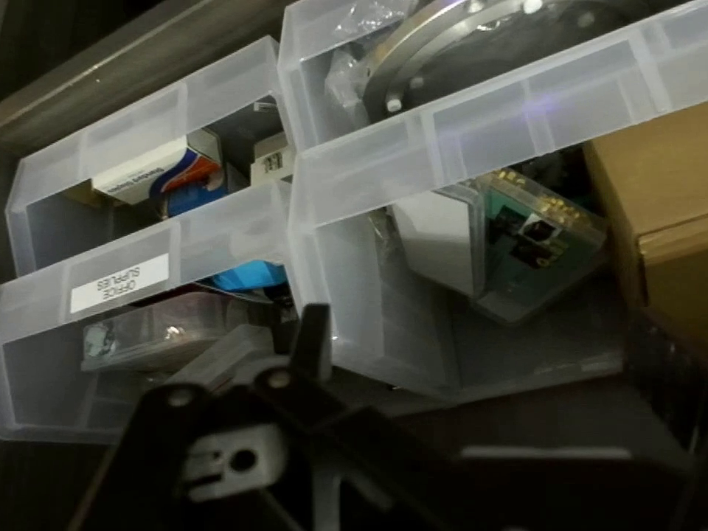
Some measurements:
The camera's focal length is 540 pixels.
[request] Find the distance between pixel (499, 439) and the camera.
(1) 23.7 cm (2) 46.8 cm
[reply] 2
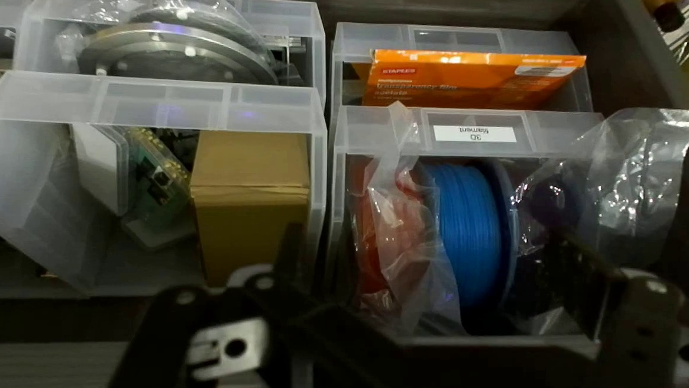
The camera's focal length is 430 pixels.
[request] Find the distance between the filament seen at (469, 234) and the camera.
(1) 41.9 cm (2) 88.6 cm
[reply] 1
